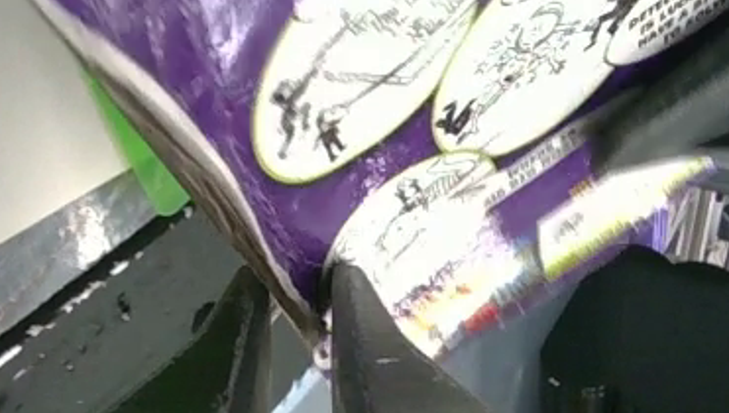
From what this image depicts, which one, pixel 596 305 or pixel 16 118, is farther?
pixel 596 305

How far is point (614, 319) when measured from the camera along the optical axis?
0.752 meters

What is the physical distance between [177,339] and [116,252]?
4.9 cm

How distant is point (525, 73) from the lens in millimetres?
139

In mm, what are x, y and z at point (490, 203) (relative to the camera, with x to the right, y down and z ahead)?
(24, -1, 166)

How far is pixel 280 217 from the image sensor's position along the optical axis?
12.7 cm

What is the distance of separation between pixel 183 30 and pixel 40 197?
13.7 cm

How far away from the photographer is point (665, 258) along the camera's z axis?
31.94 inches

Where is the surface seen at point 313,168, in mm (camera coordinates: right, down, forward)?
(-8, -6, 124)

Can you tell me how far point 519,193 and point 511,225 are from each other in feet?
0.034

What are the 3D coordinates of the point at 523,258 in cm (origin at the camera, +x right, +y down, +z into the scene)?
(3.5, 1.1, 19.1)

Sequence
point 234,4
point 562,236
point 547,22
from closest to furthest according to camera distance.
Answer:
point 234,4, point 547,22, point 562,236

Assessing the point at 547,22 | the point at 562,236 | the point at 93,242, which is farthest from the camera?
the point at 93,242

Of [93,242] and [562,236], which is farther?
[93,242]

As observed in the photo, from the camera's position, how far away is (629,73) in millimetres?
158

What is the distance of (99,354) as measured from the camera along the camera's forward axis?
0.258 meters

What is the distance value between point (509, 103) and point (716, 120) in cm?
5.4

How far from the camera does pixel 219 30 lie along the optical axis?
3.86 inches

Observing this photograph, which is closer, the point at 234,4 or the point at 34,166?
the point at 234,4

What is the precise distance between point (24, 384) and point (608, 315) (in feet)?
1.998

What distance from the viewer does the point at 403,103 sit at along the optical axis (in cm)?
12.7

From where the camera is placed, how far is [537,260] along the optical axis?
195mm

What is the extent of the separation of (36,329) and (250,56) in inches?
6.32
